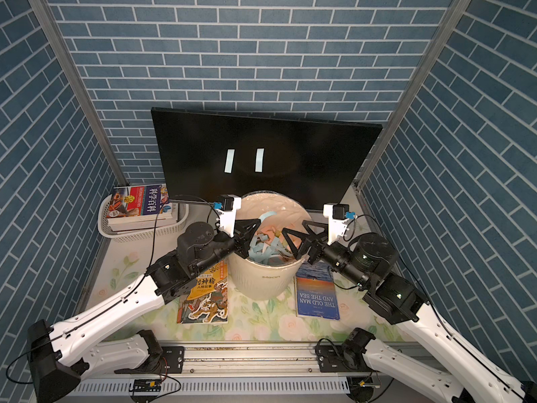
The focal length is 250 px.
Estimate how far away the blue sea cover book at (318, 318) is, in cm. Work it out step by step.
Edges: (296, 316), (340, 320)
Physical span: about 15.2 cm
Apparent span = sqrt((340 - 296)^2 + (320 - 316)^2) = 44 px
Distance = focal length * physical span / apparent span = 250 * 15.2 / 44 = 86.4 cm
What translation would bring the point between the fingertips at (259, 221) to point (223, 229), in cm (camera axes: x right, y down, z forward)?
-9.2, 1.7, -4.4
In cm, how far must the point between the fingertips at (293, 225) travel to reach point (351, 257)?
16.1
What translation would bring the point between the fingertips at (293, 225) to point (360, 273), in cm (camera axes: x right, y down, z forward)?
10.9, 8.9, -12.4
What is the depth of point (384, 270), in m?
0.457
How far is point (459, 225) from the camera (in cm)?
72.7
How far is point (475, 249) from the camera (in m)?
0.678
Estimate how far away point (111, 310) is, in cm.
43.7
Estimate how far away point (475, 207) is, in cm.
67.9
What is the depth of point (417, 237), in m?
0.896
